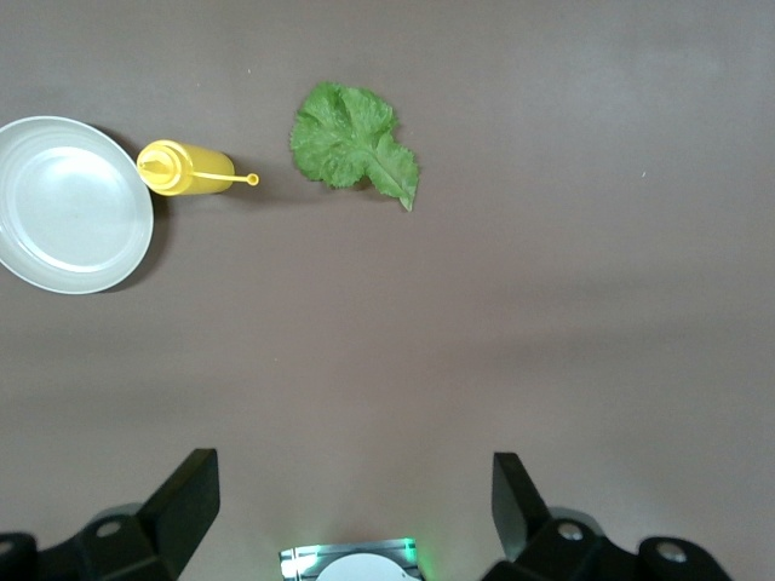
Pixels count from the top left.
Between the yellow bottle seen at column 173, row 168 and the image centre, which has the larger pixel x-coordinate, the object or the centre?
A. the centre
B. the object

A

If a tool must reach the lettuce from the side facing the yellow bottle seen at column 173, row 168, is that left or right, from the camera's view?
A. left
B. right

A

